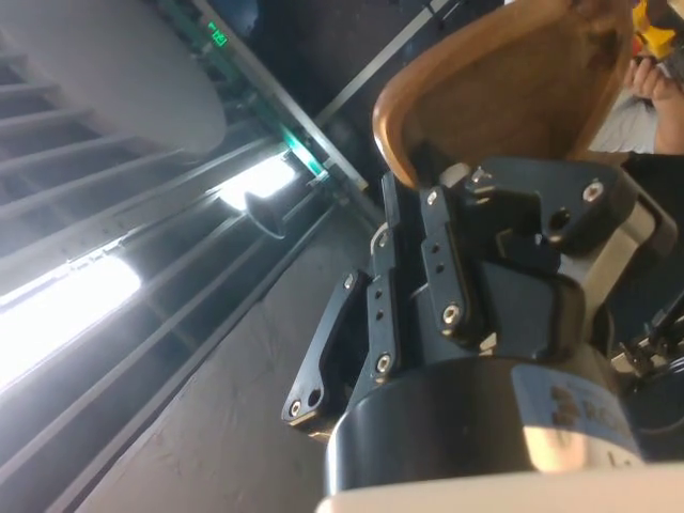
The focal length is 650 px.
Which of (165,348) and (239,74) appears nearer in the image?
(165,348)

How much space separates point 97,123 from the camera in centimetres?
284.1

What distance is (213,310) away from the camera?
277.8cm

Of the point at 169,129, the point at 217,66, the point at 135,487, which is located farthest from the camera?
the point at 217,66

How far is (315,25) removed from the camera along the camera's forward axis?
12.788 feet

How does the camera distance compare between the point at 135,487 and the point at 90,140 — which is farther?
the point at 90,140

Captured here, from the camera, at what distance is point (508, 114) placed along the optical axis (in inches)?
8.50

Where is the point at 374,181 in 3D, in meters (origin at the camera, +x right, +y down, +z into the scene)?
(0.199, -0.576, 4.302)

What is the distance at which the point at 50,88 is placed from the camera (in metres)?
2.696

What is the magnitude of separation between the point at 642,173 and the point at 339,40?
195.8 cm

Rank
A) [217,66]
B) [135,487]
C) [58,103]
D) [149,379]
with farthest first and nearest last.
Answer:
1. [217,66]
2. [58,103]
3. [149,379]
4. [135,487]

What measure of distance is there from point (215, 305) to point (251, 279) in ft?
1.057

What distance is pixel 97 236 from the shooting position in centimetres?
235.0

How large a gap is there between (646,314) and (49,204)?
2.159 metres

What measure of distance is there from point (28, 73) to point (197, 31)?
4.370ft

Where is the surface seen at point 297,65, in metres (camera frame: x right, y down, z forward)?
(-0.289, -1.248, 4.023)

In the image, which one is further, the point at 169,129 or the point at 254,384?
the point at 169,129

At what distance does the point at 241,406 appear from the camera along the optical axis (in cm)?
252.8

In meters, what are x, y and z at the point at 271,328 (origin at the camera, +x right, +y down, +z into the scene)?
(-0.330, 0.276, 2.949)

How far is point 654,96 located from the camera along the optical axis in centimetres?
139.2

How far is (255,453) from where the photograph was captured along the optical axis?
244.7 cm

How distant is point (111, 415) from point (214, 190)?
1.367 m

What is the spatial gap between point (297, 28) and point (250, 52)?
0.335m
